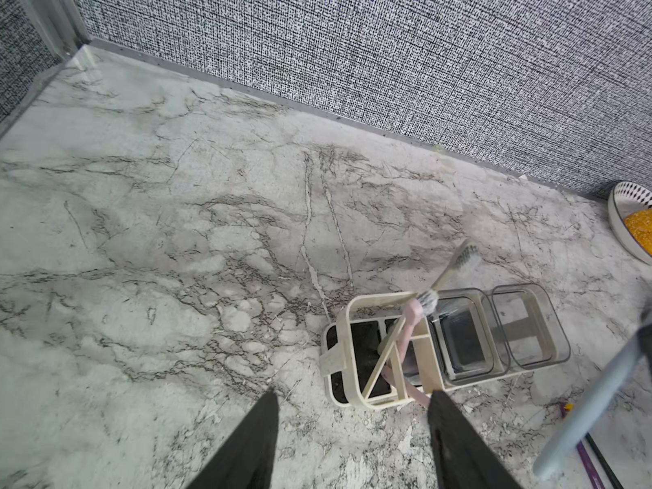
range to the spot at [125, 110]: 0.390 m
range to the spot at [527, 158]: 0.528 m
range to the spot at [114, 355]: 0.268 m
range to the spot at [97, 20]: 0.445 m
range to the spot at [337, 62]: 0.445 m
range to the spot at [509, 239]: 0.437 m
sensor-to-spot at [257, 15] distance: 0.412 m
